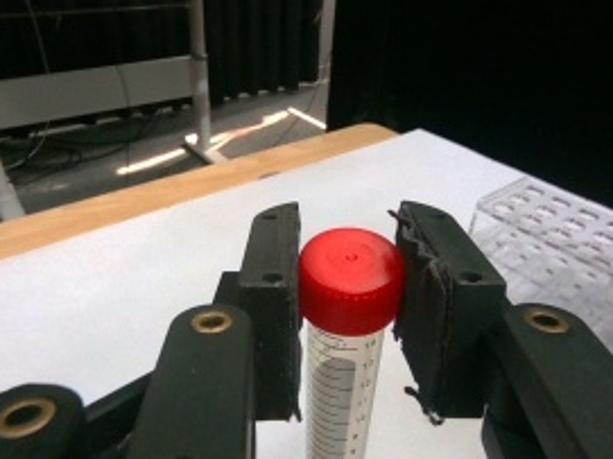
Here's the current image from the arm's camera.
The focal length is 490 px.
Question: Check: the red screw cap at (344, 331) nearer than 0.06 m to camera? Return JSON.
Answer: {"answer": false}

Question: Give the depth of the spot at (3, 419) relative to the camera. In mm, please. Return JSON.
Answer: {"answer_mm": 54}

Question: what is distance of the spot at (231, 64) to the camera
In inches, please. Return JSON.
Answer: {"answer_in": 95.3}

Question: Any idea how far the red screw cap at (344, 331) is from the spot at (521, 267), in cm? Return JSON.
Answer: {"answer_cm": 35.9}

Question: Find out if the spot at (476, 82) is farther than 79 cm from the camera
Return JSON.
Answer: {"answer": true}

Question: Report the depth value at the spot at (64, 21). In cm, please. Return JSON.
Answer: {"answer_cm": 179.0}

